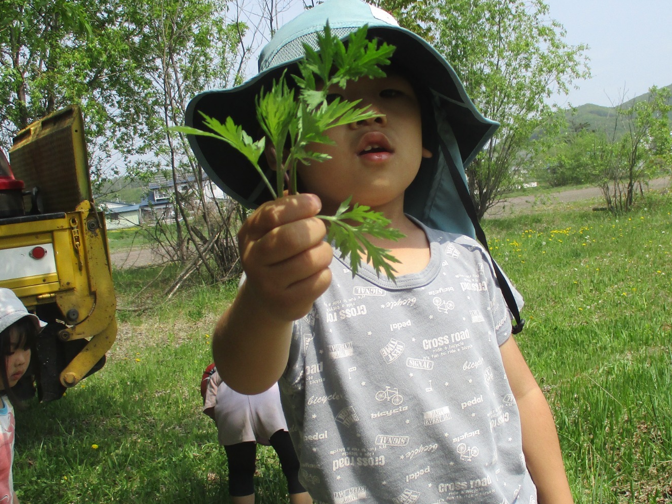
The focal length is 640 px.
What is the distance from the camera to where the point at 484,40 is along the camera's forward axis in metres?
15.7

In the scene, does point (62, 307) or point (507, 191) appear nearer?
point (62, 307)

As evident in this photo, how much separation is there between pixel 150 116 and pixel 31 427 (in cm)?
637

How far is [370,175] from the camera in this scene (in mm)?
1186

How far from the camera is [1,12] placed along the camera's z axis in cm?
382

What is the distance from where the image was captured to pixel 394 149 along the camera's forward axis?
123 centimetres

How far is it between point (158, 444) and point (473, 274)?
3.23m

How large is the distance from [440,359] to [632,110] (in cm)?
1551

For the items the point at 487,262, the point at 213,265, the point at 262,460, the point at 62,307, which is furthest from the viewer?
the point at 213,265

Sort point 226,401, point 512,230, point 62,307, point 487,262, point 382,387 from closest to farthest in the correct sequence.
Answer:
point 382,387 < point 487,262 < point 226,401 < point 62,307 < point 512,230

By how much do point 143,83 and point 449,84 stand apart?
9577 mm

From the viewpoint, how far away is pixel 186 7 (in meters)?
9.37

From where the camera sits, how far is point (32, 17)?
5.48 metres

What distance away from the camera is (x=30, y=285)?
4.18 metres

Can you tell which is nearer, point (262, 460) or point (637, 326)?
point (262, 460)

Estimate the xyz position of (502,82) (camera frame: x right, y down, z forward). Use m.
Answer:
(4.16, -4.23, 15.72)

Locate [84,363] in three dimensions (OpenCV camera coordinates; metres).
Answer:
(-1.67, 0.74, 4.40)

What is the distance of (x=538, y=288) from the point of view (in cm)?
702

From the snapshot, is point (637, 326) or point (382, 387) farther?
point (637, 326)

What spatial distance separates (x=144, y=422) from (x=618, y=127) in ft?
45.7

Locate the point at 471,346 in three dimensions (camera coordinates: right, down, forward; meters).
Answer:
(0.27, 0.19, 1.25)

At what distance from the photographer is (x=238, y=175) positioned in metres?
1.46

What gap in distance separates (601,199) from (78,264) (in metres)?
20.4
